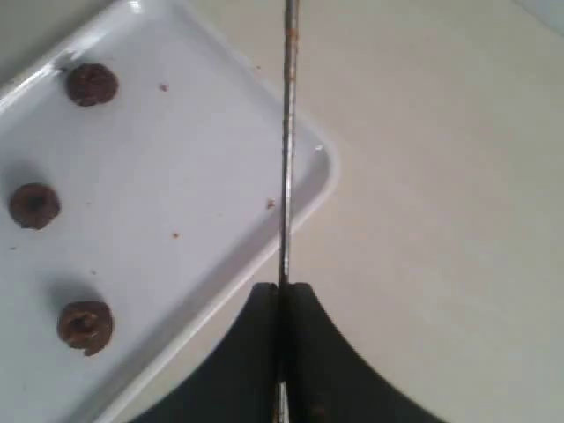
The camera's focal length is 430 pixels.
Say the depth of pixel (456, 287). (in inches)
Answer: 10.4 inches
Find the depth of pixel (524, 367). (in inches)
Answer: 10.1 inches
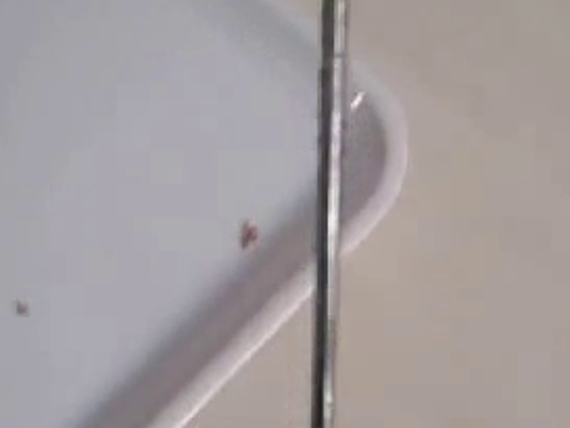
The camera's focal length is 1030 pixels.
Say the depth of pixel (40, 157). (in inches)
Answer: 10.8 inches
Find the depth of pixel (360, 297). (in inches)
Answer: 10.5 inches
